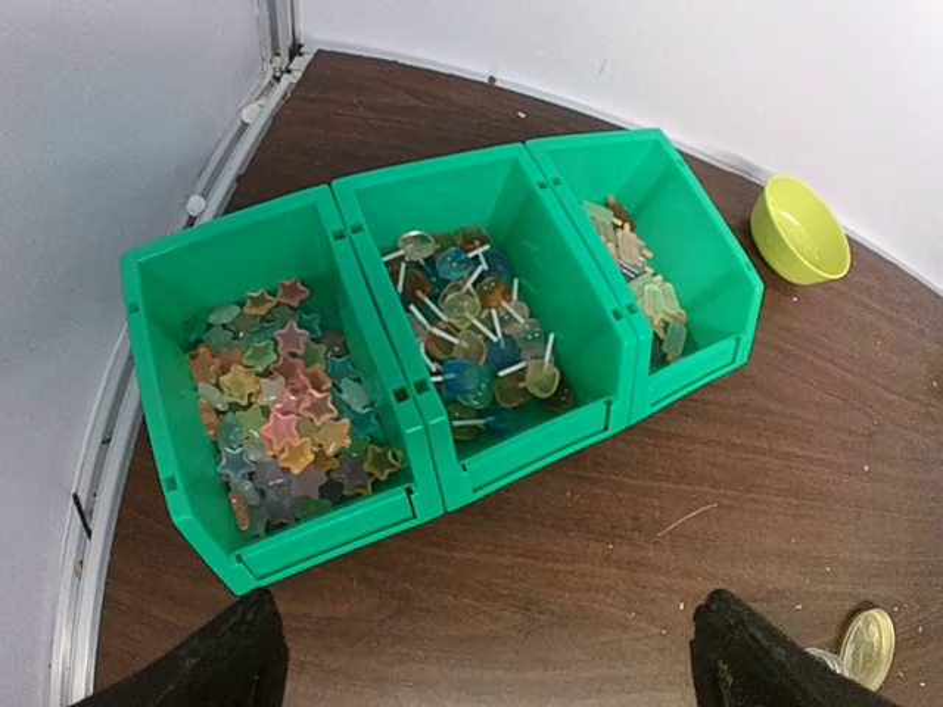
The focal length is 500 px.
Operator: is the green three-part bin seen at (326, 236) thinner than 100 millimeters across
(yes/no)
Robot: no
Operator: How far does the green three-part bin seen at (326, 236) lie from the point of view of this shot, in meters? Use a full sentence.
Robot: Seen from the camera, the green three-part bin seen at (326, 236) lies at a depth of 0.241 meters.
